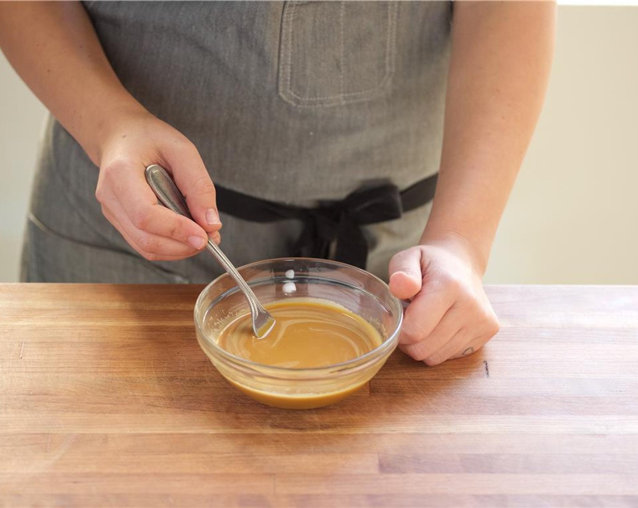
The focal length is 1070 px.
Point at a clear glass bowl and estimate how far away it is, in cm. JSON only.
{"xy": [298, 286], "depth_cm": 83.9}
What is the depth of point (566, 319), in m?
0.84
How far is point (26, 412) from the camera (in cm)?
73.2
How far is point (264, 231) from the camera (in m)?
1.00
